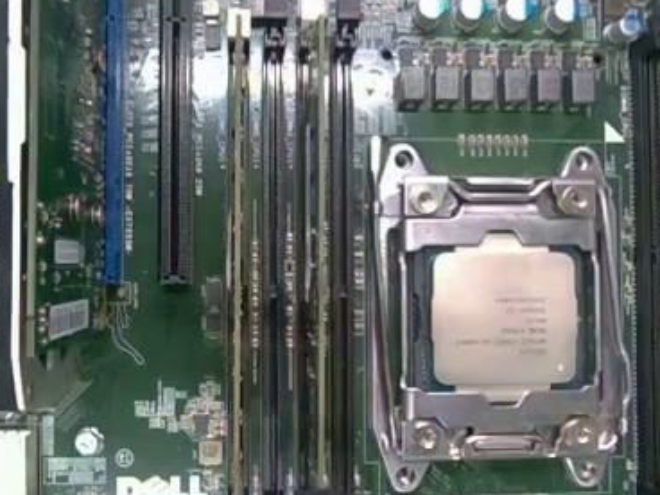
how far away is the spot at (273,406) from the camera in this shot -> 8.1 inches.
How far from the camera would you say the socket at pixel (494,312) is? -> 8.3 inches.
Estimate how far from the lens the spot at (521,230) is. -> 8.4 inches.
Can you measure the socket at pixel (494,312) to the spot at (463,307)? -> 0.4 inches.
